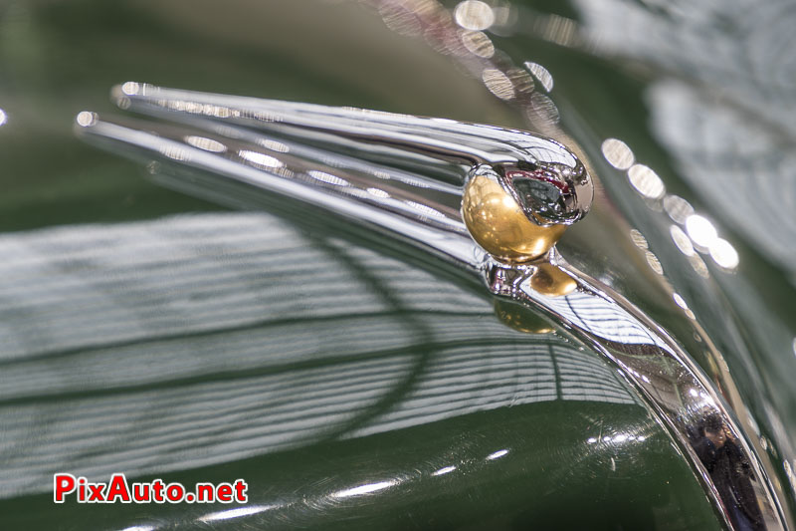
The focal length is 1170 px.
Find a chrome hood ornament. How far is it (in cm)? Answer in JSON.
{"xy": [368, 161], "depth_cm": 41.3}
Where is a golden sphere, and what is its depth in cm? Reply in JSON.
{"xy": [503, 223], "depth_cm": 36.6}
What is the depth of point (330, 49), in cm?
50.1
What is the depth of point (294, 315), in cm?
37.2
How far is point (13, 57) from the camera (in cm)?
50.3
